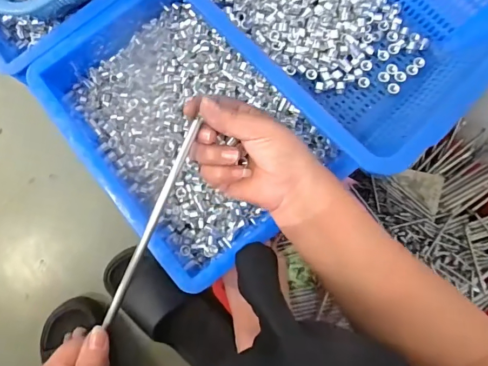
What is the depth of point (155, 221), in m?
0.356
